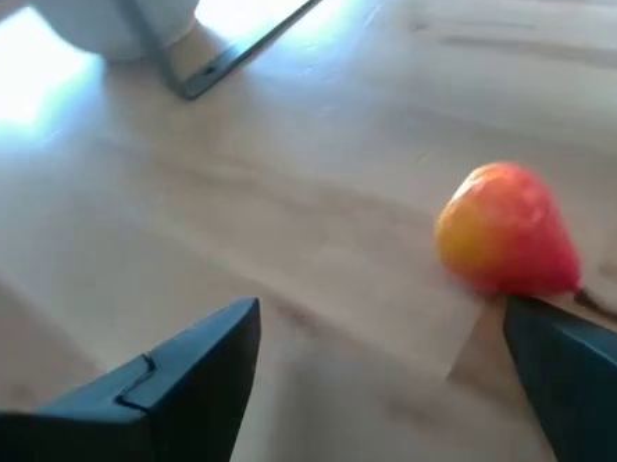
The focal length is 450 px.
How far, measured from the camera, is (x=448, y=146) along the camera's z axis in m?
0.15

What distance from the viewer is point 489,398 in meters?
0.10

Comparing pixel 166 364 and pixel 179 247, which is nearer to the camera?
pixel 166 364

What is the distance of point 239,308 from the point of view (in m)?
0.10

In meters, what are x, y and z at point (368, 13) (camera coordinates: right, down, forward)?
(0.031, -0.110, 0.225)

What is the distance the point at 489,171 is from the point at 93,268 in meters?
0.13

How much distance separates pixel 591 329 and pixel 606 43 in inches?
5.43

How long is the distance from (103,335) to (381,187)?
3.81 inches

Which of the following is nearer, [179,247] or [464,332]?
[464,332]

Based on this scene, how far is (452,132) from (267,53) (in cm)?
11.3

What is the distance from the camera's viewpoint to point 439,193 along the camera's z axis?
13.9cm

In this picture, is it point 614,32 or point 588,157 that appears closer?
point 588,157

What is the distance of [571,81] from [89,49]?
23.3 centimetres

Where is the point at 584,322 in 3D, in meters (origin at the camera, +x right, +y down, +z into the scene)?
(0.054, 0.018, 0.083)

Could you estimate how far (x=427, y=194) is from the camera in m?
0.14

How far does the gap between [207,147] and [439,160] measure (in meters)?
0.09

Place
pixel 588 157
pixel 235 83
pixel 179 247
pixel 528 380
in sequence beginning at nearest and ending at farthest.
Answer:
pixel 528 380 < pixel 588 157 < pixel 179 247 < pixel 235 83

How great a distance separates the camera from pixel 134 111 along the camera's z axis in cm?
22.1

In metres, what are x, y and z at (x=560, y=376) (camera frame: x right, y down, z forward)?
(0.047, 0.027, 0.079)

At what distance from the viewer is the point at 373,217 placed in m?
0.14

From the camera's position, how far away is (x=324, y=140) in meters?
0.17

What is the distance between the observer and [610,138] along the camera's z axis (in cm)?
13.4

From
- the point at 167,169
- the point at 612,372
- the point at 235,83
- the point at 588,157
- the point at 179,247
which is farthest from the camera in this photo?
the point at 235,83
